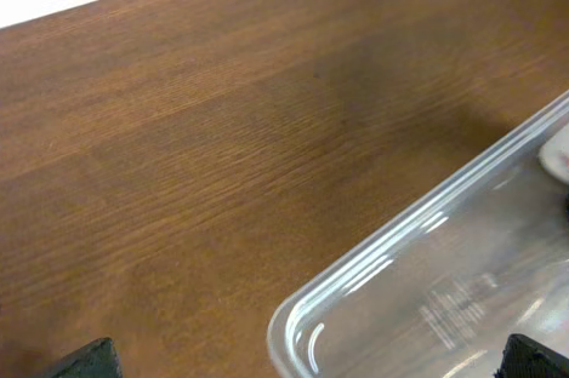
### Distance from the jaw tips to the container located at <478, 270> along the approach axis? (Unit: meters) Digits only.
0.177

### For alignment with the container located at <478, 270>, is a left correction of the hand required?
no

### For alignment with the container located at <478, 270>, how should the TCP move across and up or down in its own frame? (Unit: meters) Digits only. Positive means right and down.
[0.124, 0.092]

